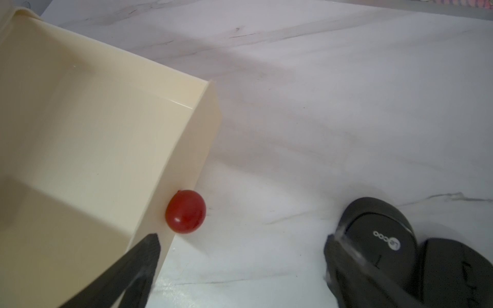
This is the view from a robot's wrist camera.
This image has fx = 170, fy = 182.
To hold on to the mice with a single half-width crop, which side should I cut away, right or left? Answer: Left.
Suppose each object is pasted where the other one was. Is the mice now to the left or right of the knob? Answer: Left.
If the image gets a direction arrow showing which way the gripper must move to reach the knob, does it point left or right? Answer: Left.
